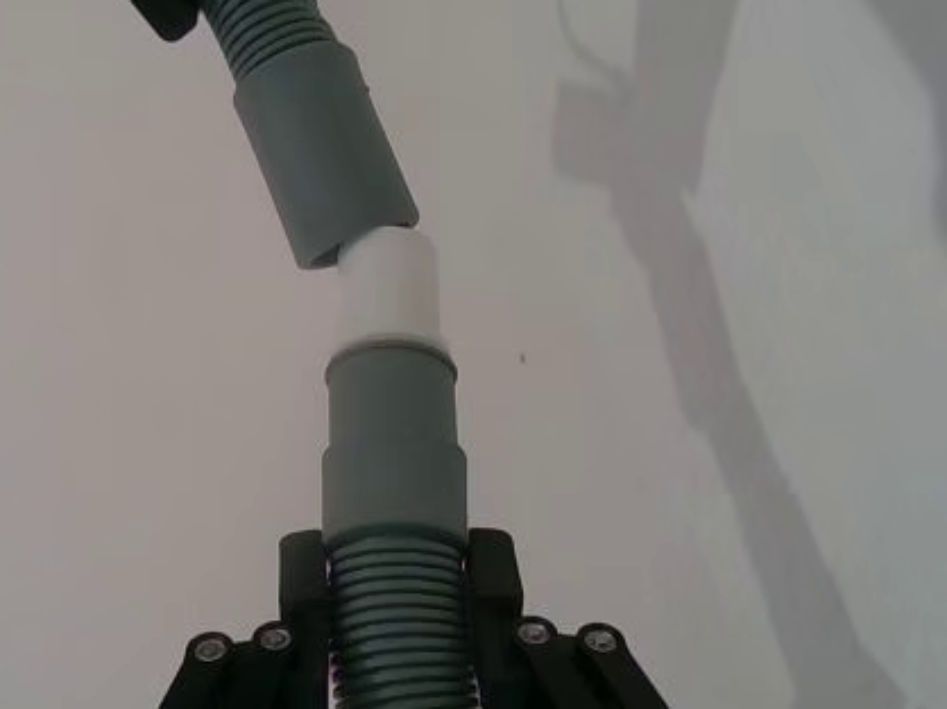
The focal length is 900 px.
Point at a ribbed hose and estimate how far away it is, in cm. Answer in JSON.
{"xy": [399, 662], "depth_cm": 14.4}
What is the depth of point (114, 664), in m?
0.379
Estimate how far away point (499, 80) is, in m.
0.261
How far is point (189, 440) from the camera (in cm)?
35.4
